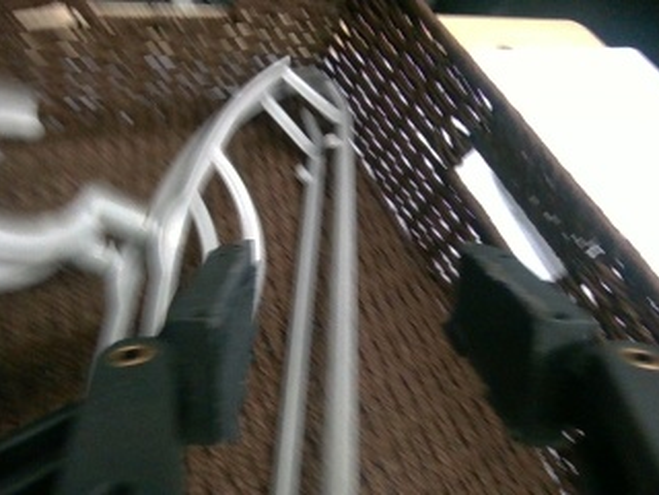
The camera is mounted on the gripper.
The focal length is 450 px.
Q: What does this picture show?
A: A blurry close-up shows a pale, rack-like object with long bars and curved pieces inside a brown woven container, with dark gripper fingers in front.
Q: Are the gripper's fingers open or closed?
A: The gripper's fingers are open.
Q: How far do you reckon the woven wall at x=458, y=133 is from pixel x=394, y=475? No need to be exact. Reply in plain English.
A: 184 mm
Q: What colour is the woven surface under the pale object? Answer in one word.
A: Brown
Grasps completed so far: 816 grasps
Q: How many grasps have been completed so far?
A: 816 grasps have been completed so far.
